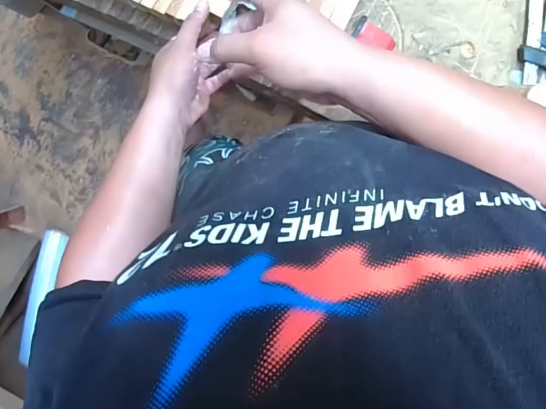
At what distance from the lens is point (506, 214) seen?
8.21 inches

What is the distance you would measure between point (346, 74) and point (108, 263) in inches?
10.33

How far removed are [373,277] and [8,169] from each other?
5.171 feet

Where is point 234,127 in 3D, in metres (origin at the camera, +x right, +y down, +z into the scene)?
(-0.138, -0.270, 1.364)

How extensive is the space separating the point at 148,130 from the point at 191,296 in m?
0.240

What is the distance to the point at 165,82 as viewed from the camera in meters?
0.387

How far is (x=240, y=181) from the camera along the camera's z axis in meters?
0.297

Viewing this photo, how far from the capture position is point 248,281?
0.673 feet

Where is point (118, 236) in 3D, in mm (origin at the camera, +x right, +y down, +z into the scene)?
(-147, 30, 349)

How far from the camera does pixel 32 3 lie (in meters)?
0.860

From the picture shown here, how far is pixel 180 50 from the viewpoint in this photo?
387mm

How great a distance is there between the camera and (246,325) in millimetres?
179

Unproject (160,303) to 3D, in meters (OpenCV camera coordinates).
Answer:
(-0.061, 0.053, 0.199)

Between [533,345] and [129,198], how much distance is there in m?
0.347

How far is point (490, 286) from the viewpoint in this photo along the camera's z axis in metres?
0.168

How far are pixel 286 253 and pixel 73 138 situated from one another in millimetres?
1333

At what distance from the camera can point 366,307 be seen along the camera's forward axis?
0.184 m
